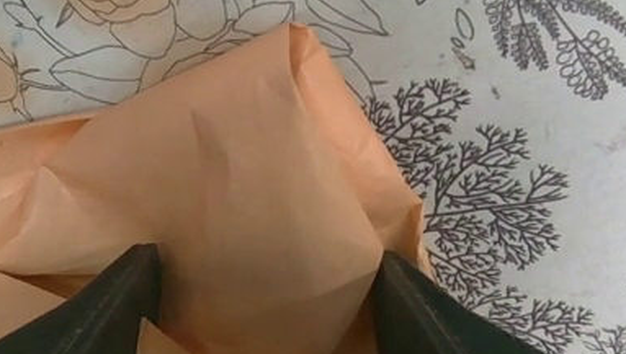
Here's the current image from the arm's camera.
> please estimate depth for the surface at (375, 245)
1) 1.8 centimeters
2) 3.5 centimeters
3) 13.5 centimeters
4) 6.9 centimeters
3
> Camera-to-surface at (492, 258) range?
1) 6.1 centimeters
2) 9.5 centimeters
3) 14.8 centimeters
3
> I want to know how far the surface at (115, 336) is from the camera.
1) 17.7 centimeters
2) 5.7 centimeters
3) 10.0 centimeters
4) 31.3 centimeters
3
